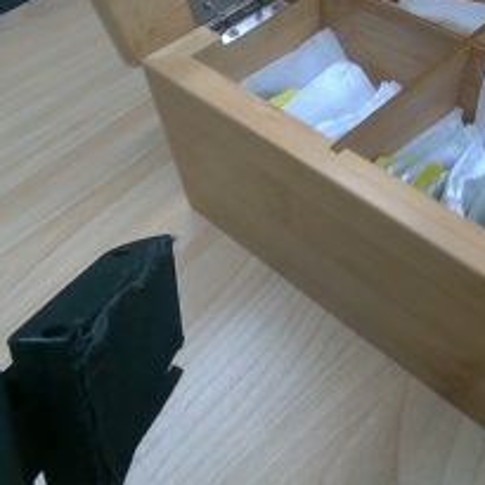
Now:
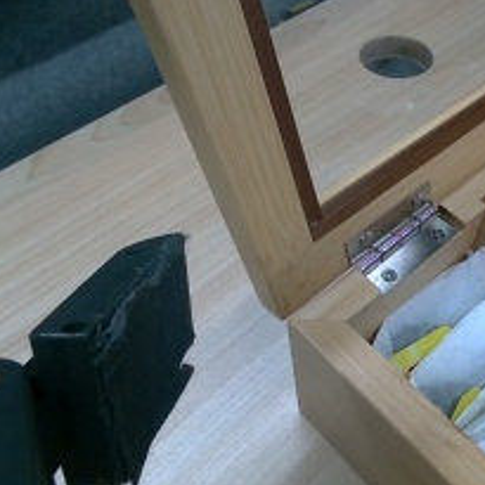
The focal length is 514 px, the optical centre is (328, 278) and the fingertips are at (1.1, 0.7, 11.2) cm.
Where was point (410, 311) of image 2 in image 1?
[263, 79]
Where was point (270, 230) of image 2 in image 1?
out of view
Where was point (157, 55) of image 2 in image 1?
out of view
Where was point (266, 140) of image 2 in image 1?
out of view
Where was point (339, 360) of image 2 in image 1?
[186, 81]
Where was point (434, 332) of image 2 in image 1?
[284, 93]
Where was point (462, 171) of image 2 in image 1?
out of view
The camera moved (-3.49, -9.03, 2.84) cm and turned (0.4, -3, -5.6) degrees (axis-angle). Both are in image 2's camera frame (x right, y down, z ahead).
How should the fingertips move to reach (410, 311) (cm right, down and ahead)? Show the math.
Match in image 1: (263, 79)
Lens distortion: small
Corrected for the turn = (263, 79) rotated by (-0.4, 3, 5.6) degrees = (310, 80)
Shift in y = 80 - 311 = -231 px
Pixels from centre = 80 - 278 = -198 px
Depth = (focal length * move down - pixels from centre * move ahead) / shift = (514 * (-9.03) - (-198) * 2.84) / (-231) = (-4641.42 - (-562.32)) / (-231) = -4079.1 / (-231) = 17.7 cm
Right of the camera = (x - centre x) * depth / focal length = (410 - 328) * 17.7 / 514 = 2.8 cm
Down from the camera = (y - centre y) * depth / focal length = (311 - 278) * 17.7 / 514 = 1.1 cm
From the fingertips = (right, down, depth) - fingertips = (2.8, 1.1, 17.7) - (1.1, 0.7, 11.2) = (1.7, 0.4, 6.5) cm
Would closing now pinch that exact spot? no
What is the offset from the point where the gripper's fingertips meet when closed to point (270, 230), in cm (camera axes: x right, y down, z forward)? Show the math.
Match in image 1: out of view, so can't triangulate
Estimated depth ~ 13.4 cm
Right of the camera = (x - centre x) * depth / focal length = (270 - 328) * 13.4 / 514 = -1.5 cm
Down from the camera = (y - centre y) * depth / focal length = (230 - 278) * 13.4 / 514 = -1.3 cm
From the fingertips = (right, down, depth) - fingertips = (-1.5, -1.3, 13.4) - (1.1, 0.7, 11.2) = (-2.6, -2.0, 2.2) cm
Would closing now pinch that exact spot? no
